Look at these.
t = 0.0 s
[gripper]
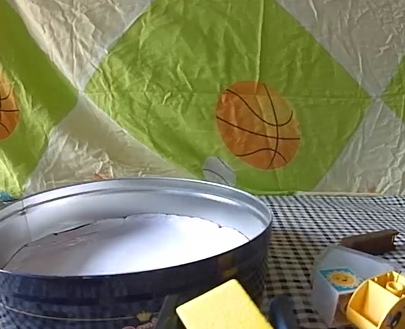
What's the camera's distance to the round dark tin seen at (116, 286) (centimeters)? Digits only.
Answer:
13.3
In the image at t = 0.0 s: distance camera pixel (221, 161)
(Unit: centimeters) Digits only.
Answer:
55.1
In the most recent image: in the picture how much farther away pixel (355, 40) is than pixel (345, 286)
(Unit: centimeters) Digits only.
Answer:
31.8
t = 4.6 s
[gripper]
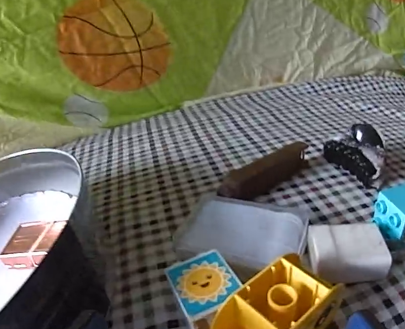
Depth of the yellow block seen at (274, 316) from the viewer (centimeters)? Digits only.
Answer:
11.3
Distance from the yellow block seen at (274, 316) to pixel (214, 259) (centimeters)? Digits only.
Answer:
5.0
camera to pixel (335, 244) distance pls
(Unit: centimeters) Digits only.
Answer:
16.1
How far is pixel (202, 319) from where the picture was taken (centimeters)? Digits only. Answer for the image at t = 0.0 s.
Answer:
9.2
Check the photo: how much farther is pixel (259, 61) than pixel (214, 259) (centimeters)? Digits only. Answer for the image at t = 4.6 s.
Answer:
33.5
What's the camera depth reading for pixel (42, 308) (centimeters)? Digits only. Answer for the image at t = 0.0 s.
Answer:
13.0
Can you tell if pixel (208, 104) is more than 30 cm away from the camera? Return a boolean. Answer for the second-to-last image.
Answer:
true
